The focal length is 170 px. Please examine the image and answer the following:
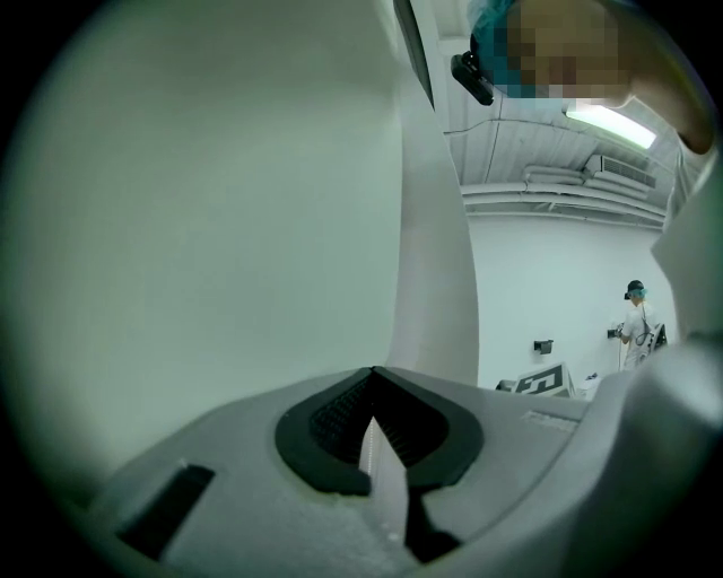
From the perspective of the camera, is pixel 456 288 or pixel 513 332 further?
pixel 513 332

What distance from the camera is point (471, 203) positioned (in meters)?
1.50

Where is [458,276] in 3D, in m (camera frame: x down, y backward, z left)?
(-0.022, -0.280, -0.164)

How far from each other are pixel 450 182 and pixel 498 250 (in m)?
1.81

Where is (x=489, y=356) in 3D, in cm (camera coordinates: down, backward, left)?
(68.3, -141.9, -124.3)

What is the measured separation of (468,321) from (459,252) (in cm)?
12.5

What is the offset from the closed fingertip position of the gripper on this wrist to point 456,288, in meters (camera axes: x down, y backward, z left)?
(-0.053, -0.167, -0.152)

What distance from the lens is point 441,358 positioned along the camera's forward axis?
26.7 cm

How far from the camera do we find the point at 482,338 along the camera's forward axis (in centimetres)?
148.5

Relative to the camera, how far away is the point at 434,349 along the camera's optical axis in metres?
0.27

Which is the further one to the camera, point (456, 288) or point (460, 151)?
point (460, 151)

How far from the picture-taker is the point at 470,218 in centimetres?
176.4

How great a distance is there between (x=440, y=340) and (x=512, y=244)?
2.05 m

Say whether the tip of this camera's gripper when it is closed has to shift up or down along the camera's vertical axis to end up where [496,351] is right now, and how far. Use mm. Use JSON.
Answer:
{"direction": "down", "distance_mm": 584}

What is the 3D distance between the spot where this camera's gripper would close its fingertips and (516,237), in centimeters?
229.6

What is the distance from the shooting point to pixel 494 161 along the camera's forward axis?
1.30 metres

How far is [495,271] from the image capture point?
5.126 feet

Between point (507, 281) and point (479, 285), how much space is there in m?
0.32

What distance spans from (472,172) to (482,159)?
19.7 centimetres

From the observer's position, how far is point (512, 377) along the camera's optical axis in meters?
1.27

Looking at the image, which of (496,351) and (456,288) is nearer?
(456,288)

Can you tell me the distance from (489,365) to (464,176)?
6.818 ft

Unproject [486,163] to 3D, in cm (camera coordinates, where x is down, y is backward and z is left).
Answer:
(-133.9, -134.3, -128.8)

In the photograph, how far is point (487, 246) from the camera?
1637 mm
